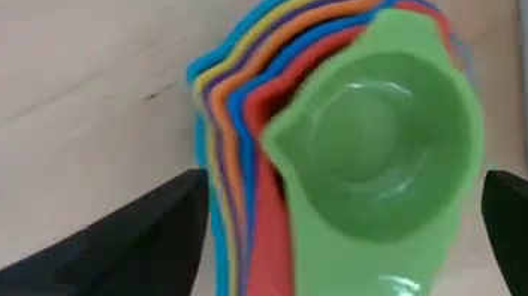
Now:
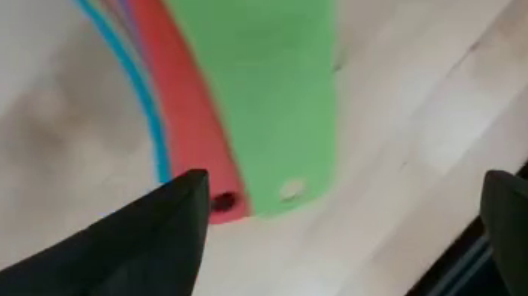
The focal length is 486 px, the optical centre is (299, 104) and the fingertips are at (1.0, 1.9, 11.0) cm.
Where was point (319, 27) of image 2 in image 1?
[419, 292]
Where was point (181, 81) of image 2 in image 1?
out of view
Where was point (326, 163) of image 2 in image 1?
out of view
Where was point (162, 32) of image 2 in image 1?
[275, 249]
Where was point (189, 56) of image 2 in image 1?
[290, 280]
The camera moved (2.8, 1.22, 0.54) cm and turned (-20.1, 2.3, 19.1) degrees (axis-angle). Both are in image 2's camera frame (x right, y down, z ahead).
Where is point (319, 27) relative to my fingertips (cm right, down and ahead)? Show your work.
Match in image 1: (419, 292)
Lens distortion: small
Without the rotation = (419, 292) rotated by (20.1, -2.3, -19.1) degrees = (417, 73)
Shift in x = 417 − 319 = 98 px
Pixels from centre = 417 − 299 = 118 px
Depth = (focal length × move right − pixels from centre × move ahead) ÷ shift = (486 × 2.8 − 118 × 0.54) ÷ 98 = (1360.8 − 63.72) ÷ 98 = 1297.08 ÷ 98 = 13.2 cm
Right of the camera = (x − centre x) × depth ÷ focal length = (319 − 299) × 13.2 ÷ 486 = 0.5 cm
Down from the camera = (y − centre y) × depth ÷ focal length = (27 − 104) × 13.2 ÷ 486 = -2.1 cm
From the fingertips = (right, down, depth) − fingertips = (0.5, -2.1, 13.2) − (1.0, 1.9, 11.0) = (-0.5, -4.0, 2.2) cm
Would closing now pinch that exact spot? no
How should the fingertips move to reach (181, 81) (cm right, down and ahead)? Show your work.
Match in image 1: out of view, so can't triangulate
Estimated depth ≈ 12.7 cm
Right of the camera = (x − centre x) × depth ÷ focal length = (181 − 299) × 12.7 ÷ 486 = -3.1 cm
Down from the camera = (y − centre y) × depth ÷ focal length = (81 − 104) × 12.7 ÷ 486 = -0.6 cm
From the fingertips = (right, down, depth) − fingertips = (-3.1, -0.6, 12.7) − (1.0, 1.9, 11.0) = (-4.1, -2.5, 1.7) cm
Would closing now pinch that exact spot? no
